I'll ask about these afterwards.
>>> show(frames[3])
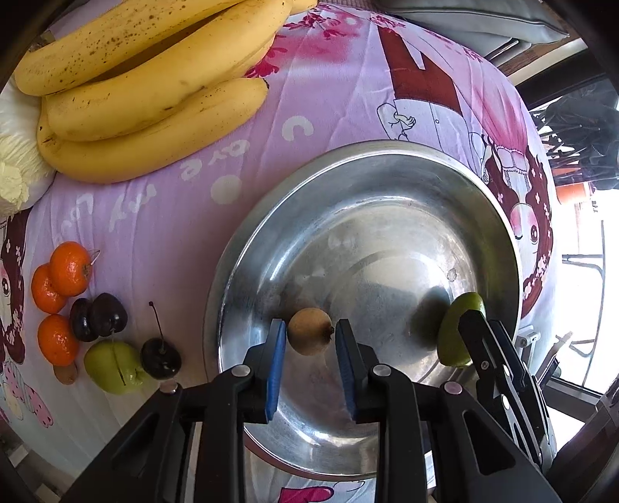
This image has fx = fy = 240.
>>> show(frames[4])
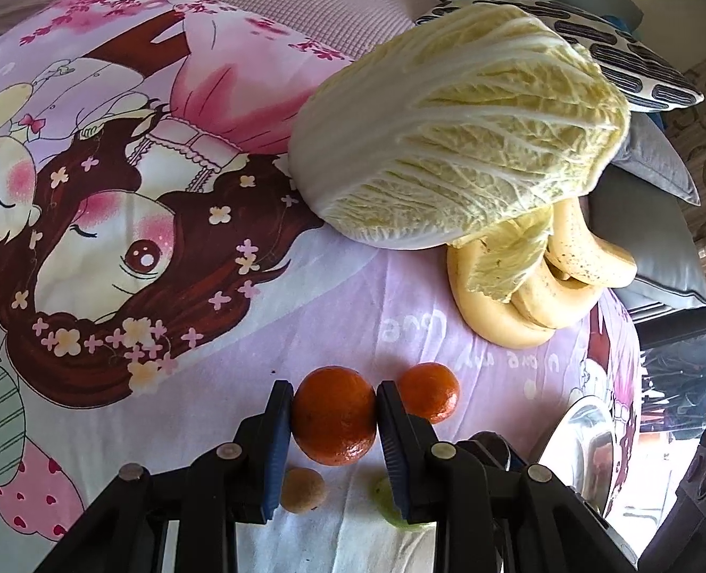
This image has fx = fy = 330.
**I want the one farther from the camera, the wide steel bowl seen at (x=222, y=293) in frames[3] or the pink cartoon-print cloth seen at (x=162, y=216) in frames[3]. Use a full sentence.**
Measured from the camera, the farther of the wide steel bowl seen at (x=222, y=293) in frames[3] and the pink cartoon-print cloth seen at (x=162, y=216) in frames[3] is the pink cartoon-print cloth.

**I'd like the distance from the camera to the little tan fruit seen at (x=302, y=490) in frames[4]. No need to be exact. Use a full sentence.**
Judging by eye, the little tan fruit seen at (x=302, y=490) in frames[4] is 0.13 m from the camera.

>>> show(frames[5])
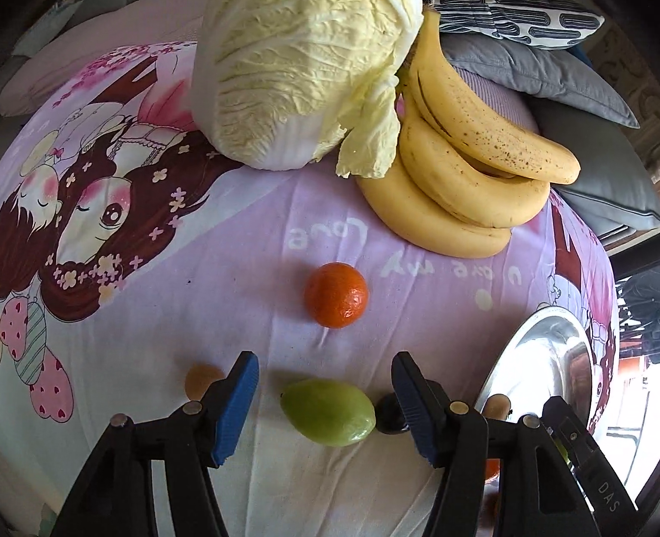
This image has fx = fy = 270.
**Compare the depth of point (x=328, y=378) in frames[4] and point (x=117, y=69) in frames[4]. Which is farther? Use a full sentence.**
Depth comparison of point (x=328, y=378) in frames[4] and point (x=117, y=69) in frames[4]: the farther is point (x=117, y=69) in frames[4].

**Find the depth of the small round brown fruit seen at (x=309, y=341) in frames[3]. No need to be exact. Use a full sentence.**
Judging by eye, the small round brown fruit seen at (x=309, y=341) in frames[3] is 0.12 m from the camera.

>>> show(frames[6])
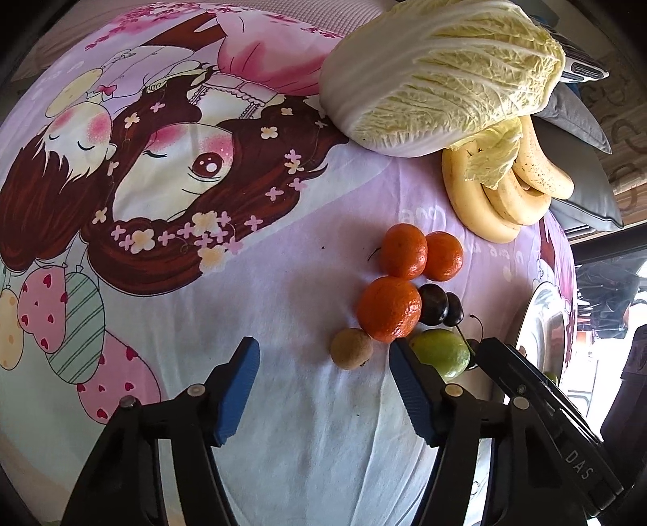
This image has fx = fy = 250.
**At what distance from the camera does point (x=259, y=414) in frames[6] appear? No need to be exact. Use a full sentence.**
The distance from the camera to point (x=259, y=414) in frames[6] is 0.13 m.

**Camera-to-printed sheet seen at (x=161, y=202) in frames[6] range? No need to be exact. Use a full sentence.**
Seen from the camera, the printed sheet seen at (x=161, y=202) in frames[6] lies at a depth of 0.13 m.

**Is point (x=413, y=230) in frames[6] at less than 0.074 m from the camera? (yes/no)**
no

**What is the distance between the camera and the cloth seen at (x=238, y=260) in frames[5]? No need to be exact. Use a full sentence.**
From the lens, the cloth seen at (x=238, y=260) in frames[5] is about 0.16 m away.

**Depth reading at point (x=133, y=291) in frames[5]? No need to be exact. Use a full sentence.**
Judging by eye, point (x=133, y=291) in frames[5] is 0.14 m from the camera.

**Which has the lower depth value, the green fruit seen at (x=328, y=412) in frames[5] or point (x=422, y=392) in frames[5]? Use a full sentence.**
Looking at the green fruit seen at (x=328, y=412) in frames[5] and point (x=422, y=392) in frames[5], the camera sits closer to point (x=422, y=392) in frames[5].

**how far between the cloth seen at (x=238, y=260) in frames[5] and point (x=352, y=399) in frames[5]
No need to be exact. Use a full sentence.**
The distance of the cloth seen at (x=238, y=260) in frames[5] from point (x=352, y=399) in frames[5] is about 0.11 m.

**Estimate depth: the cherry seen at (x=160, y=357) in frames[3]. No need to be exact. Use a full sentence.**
From the lens, the cherry seen at (x=160, y=357) in frames[3] is about 0.11 m away.

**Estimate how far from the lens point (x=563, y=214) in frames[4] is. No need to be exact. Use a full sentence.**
Measured from the camera, point (x=563, y=214) in frames[4] is 0.16 m away.

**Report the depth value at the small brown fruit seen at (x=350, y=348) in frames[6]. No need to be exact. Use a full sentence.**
The z-distance from the camera to the small brown fruit seen at (x=350, y=348) in frames[6] is 0.14 m.

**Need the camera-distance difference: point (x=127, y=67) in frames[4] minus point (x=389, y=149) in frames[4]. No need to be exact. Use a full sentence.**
Behind point (x=389, y=149) in frames[4], at a greater camera distance, sits point (x=127, y=67) in frames[4], by 0.04 m.

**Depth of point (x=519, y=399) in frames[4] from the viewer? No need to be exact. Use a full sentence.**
From the lens, point (x=519, y=399) in frames[4] is about 0.24 m away.

